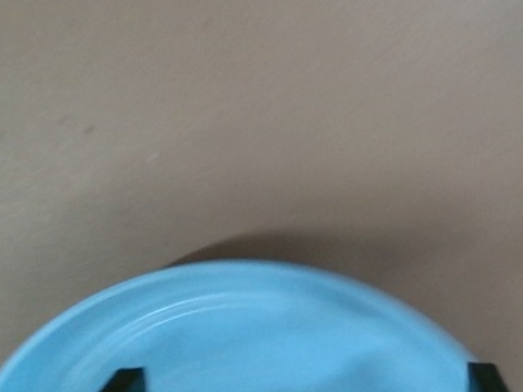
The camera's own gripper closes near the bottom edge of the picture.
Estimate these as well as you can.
Is the gap between the fingertips and the blue plate at 313,352 smaller than 2 inches?
yes
